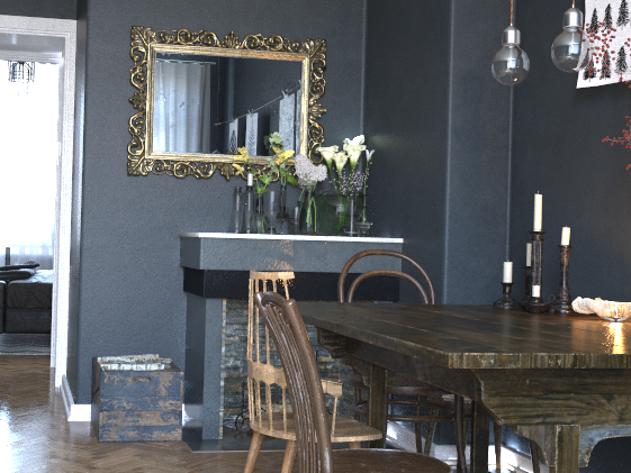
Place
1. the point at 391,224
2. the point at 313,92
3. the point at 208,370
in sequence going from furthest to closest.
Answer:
the point at 313,92 > the point at 391,224 > the point at 208,370

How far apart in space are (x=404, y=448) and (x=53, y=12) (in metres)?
3.43

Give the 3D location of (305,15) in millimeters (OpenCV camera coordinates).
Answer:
(-57, -1185, 5347)

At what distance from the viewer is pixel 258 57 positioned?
524 cm

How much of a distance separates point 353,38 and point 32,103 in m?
5.95

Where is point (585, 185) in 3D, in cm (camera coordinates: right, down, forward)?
(102, -19, 390)

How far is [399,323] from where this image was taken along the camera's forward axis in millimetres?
2763

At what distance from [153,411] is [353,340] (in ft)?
5.04

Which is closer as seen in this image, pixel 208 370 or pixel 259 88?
pixel 208 370

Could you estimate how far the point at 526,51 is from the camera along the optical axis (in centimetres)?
436

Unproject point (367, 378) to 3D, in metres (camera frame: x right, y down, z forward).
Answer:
(0.18, 0.49, 3.46)

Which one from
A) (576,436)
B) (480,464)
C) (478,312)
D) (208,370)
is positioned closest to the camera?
(576,436)

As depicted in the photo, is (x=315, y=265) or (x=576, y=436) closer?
(x=576, y=436)

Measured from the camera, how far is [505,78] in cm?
302

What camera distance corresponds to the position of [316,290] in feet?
15.6

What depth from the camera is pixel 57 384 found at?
19.9 feet

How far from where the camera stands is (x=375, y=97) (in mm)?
5281

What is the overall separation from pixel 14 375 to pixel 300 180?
2.58m

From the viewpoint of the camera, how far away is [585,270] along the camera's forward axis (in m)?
3.88

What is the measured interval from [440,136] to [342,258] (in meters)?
0.76

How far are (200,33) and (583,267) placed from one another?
238 cm

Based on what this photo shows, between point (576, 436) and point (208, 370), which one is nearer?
point (576, 436)

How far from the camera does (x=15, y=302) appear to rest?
25.4 ft
